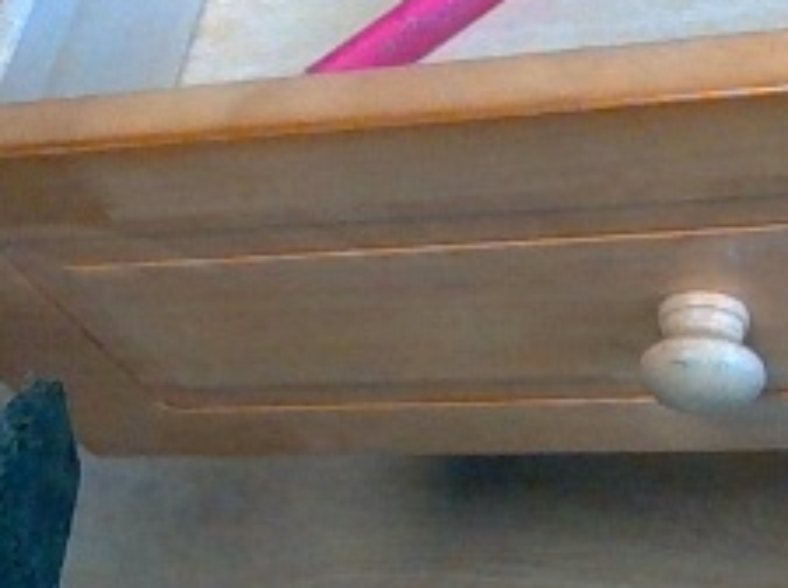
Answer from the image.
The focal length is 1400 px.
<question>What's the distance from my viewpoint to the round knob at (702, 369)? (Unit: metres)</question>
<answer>0.267</answer>
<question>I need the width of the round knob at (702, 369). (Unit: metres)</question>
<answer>0.020</answer>
